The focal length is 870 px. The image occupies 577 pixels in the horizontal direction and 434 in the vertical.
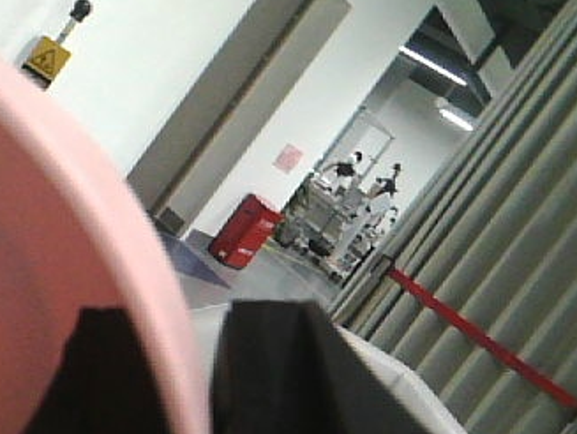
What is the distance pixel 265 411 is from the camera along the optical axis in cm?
9.6

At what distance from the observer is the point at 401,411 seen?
9.2 cm

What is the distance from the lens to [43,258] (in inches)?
5.78

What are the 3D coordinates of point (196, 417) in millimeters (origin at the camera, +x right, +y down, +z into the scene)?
(-10, 21, 95)

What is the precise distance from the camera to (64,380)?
96 mm

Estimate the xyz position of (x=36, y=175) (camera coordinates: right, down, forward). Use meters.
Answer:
(-0.041, -0.007, 0.138)

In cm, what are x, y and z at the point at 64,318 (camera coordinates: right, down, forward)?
(-3.9, 1.8, 14.9)

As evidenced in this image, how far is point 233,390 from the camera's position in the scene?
0.322ft

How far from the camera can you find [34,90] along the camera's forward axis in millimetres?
114

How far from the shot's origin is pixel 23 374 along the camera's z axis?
0.153 m

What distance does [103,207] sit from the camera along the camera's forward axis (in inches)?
3.93

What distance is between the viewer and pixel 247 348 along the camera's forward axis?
105 millimetres
